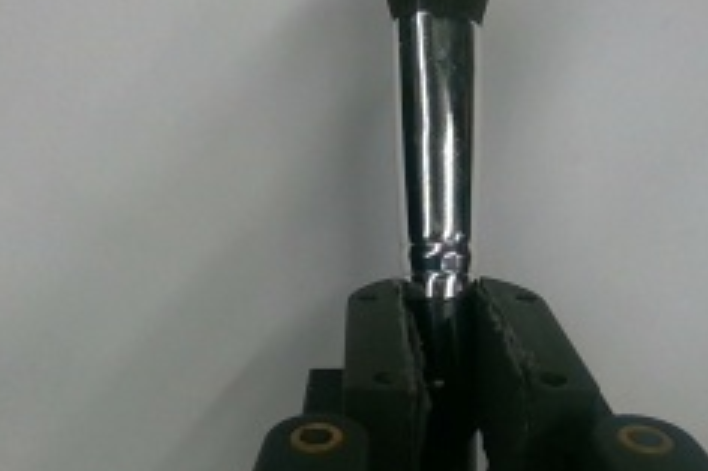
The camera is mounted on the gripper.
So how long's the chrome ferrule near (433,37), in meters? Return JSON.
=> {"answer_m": 0.038}
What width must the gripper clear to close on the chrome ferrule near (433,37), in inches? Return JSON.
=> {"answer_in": 0.4}
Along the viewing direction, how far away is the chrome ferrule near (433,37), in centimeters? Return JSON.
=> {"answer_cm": 8.7}
